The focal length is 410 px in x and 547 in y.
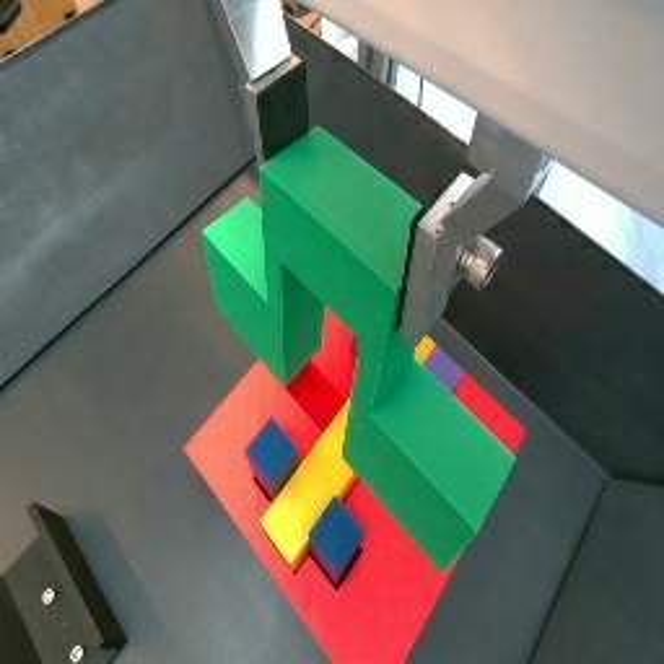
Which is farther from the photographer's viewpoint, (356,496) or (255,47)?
(356,496)

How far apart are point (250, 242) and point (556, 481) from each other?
379 mm

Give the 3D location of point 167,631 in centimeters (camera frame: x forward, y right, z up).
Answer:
(36.5, -14.3, -20.5)

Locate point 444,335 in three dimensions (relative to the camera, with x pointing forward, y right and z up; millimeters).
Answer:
(482, 143, -4)

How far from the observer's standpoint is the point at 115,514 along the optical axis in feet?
1.324

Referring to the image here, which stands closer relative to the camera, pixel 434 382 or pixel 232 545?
pixel 434 382

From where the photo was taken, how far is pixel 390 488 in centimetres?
17.9

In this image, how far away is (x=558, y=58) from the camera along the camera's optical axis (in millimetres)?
61

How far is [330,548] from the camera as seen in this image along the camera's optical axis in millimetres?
290

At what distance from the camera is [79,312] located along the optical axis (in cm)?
48.5

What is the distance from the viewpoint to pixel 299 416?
387 mm

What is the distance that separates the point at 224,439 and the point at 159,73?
0.376 m

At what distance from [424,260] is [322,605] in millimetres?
284

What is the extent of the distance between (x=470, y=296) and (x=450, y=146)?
0.412ft

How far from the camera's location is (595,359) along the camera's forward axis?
378 millimetres

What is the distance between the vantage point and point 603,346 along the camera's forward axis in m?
0.368

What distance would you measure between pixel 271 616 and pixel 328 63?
0.445 meters

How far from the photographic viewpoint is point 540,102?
0.213ft

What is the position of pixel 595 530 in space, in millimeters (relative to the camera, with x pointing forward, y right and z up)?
(387, 261, -144)

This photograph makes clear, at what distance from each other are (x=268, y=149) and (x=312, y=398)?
1.033ft

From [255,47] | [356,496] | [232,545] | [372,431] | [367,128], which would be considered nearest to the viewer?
[255,47]

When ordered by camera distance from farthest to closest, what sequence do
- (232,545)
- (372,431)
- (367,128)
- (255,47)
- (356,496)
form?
(367,128) > (232,545) > (356,496) > (372,431) > (255,47)

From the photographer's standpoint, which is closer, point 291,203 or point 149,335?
point 291,203
